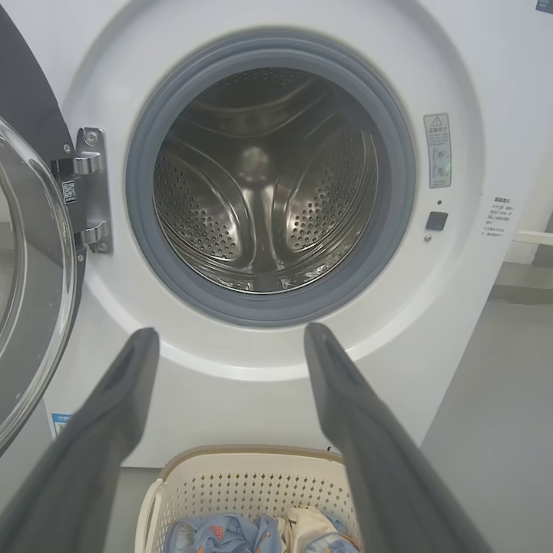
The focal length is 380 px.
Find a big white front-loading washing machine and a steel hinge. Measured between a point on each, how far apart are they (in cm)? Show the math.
Big white front-loading washing machine: pixel (288, 183), depth ~ 46.9 cm
Steel hinge: pixel (79, 171), depth ~ 37.9 cm
Gap across the image ~ 22.3 cm
Depth gap = 46.9 - 37.9 = 9.0 cm
Distance = sqrt(gap across the image**2 + depth gap**2) = sqrt(22.3**2 + 9.0**2) = 24.0 cm
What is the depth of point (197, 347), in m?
0.524
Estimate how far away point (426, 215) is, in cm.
45.0
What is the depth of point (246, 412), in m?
0.559
